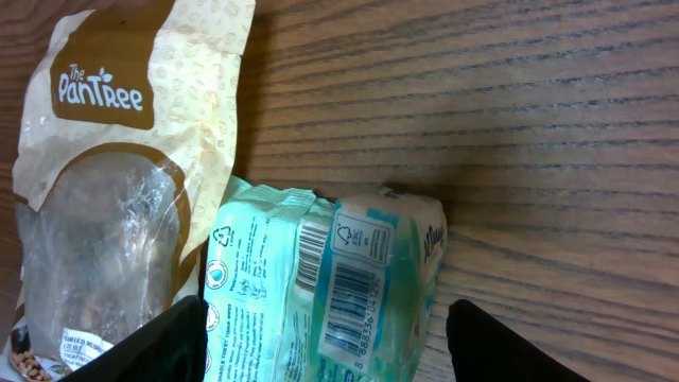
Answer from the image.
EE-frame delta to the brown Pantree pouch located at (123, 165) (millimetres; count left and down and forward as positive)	(98, -16, 75)
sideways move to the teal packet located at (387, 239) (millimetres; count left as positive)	-14
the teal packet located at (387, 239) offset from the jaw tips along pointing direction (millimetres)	6
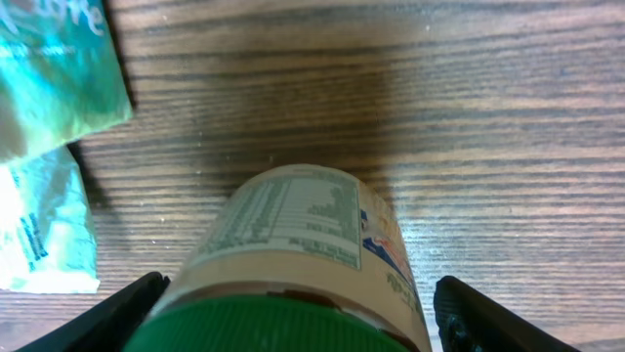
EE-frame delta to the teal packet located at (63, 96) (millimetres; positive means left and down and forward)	(63, -56, 9)
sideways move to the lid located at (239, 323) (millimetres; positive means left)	11
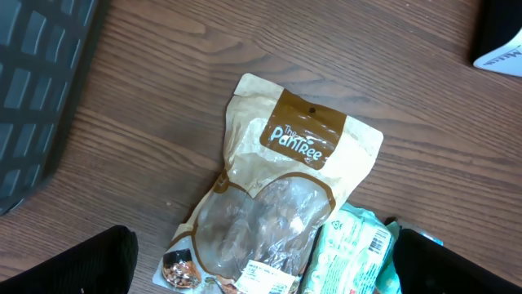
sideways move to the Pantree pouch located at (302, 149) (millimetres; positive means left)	-39
